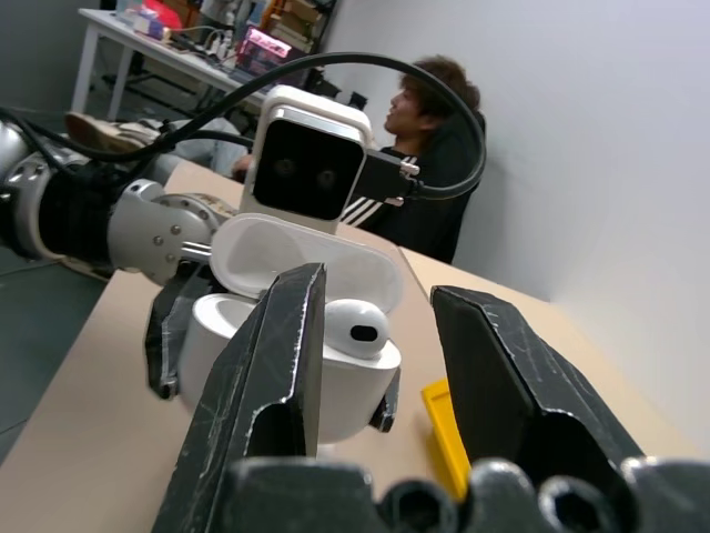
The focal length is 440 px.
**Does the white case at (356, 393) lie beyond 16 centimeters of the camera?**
No

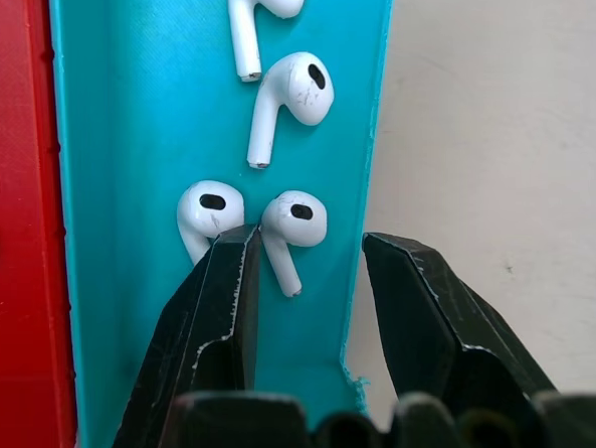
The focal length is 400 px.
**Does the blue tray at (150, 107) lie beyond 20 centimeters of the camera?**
No

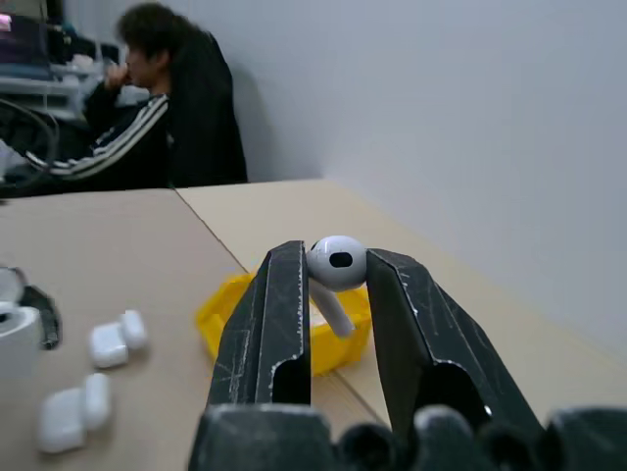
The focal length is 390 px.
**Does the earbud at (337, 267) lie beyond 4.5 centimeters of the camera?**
Yes

